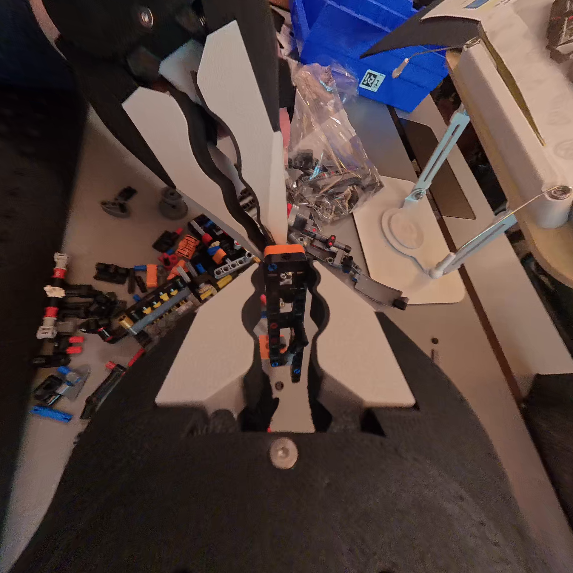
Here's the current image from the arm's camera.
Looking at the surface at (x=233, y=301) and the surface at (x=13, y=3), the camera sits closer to the surface at (x=233, y=301).
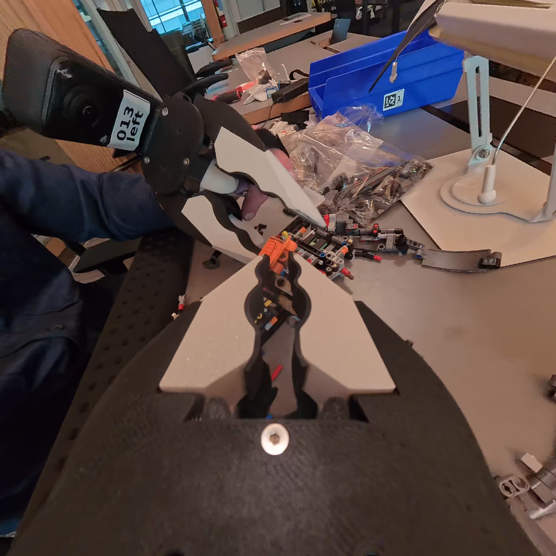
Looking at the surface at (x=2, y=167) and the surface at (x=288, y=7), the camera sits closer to the surface at (x=2, y=167).
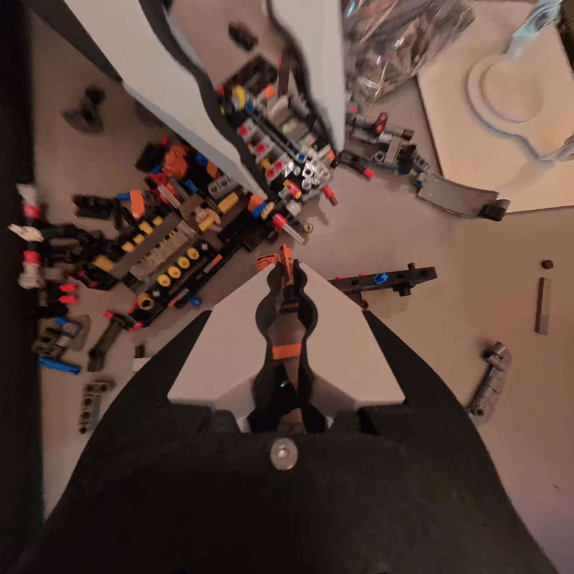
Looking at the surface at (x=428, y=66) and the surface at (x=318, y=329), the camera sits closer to the surface at (x=318, y=329).
